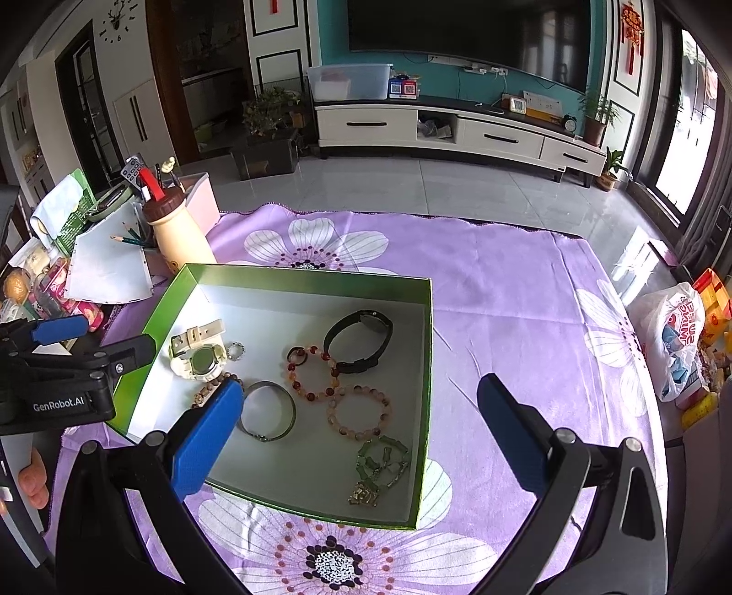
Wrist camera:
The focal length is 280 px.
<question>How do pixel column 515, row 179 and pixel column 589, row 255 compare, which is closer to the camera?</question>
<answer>Pixel column 589, row 255</answer>
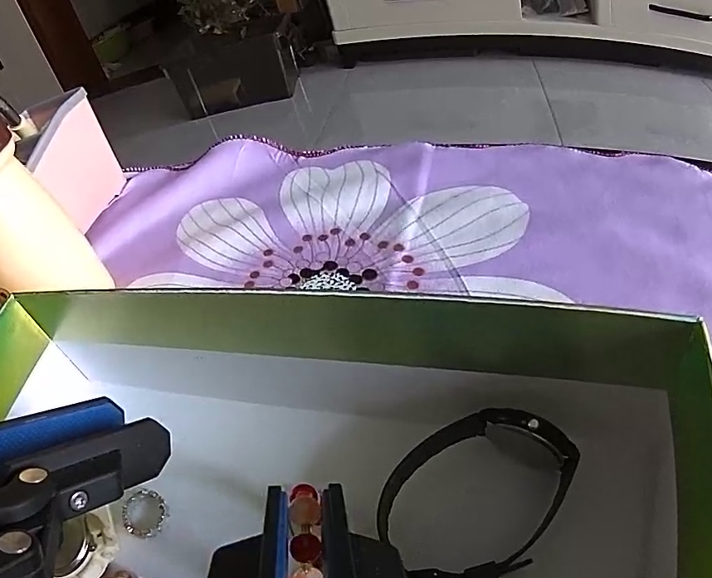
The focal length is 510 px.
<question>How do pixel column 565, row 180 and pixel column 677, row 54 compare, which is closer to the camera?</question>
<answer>Pixel column 565, row 180</answer>
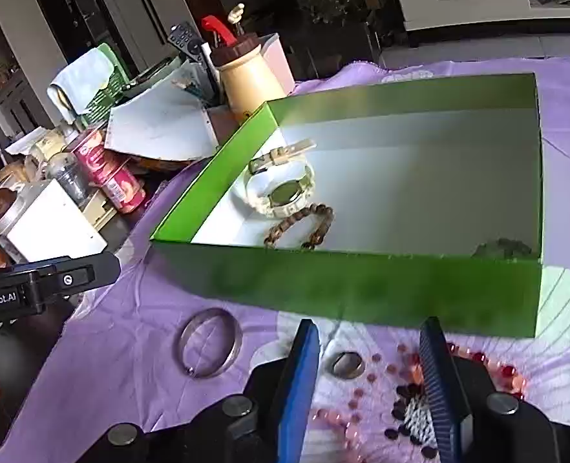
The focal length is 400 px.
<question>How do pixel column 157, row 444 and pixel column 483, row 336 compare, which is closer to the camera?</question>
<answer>Pixel column 157, row 444</answer>
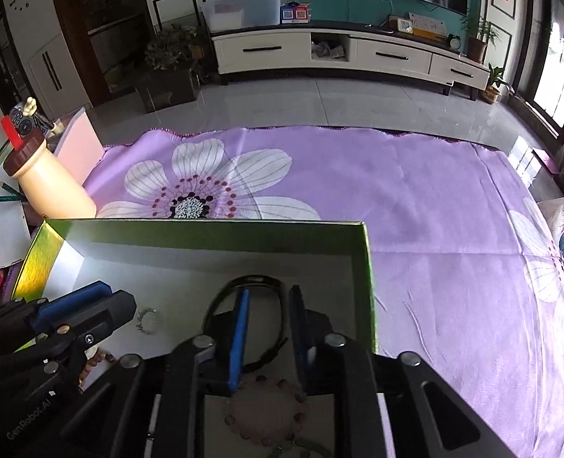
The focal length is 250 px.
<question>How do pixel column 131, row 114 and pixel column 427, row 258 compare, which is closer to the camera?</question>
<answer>Pixel column 427, row 258</answer>
